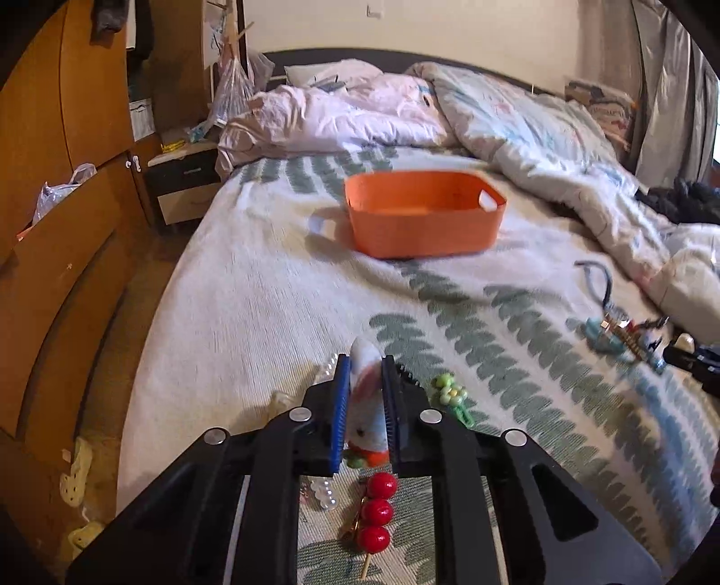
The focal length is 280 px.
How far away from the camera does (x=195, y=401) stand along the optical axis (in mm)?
179

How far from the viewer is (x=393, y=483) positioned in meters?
0.137

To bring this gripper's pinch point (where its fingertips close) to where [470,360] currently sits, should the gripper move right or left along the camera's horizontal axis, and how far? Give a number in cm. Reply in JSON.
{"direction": "right", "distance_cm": 9.6}

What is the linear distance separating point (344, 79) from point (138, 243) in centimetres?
117.5

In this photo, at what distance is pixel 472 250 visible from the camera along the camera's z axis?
0.325 m

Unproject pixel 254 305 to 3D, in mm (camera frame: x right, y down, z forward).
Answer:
(-104, 12, 256)

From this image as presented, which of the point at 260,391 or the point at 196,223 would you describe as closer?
the point at 260,391

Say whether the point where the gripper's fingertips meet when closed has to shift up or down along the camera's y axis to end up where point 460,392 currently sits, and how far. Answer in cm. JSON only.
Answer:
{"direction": "down", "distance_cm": 4.0}

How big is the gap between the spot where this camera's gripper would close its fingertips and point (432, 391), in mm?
100

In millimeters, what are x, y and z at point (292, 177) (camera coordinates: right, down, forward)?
(-143, -240, 529)

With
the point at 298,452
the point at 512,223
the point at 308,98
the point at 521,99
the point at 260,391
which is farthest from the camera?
the point at 521,99

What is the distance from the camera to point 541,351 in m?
0.220

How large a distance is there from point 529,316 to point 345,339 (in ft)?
0.614

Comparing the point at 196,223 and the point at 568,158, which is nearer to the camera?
the point at 568,158

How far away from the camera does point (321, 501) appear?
0.437 ft

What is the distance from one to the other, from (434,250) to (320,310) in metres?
0.154

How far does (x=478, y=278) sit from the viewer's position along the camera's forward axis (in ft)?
0.941

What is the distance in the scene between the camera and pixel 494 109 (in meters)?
0.786

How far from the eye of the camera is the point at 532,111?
33.18 inches

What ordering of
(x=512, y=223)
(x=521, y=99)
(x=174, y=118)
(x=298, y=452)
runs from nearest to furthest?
(x=298, y=452) < (x=512, y=223) < (x=521, y=99) < (x=174, y=118)

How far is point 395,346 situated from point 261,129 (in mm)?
690

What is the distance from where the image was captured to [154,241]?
3.805 feet

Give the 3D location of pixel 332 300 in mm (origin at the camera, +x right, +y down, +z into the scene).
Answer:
(-28, 7, 268)

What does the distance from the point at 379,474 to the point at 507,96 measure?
51.74 inches

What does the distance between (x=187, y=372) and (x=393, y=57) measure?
1.616 meters

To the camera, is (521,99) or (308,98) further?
(521,99)

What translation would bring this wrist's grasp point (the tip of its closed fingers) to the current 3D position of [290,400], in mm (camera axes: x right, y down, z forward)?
(-51, 42, 54)
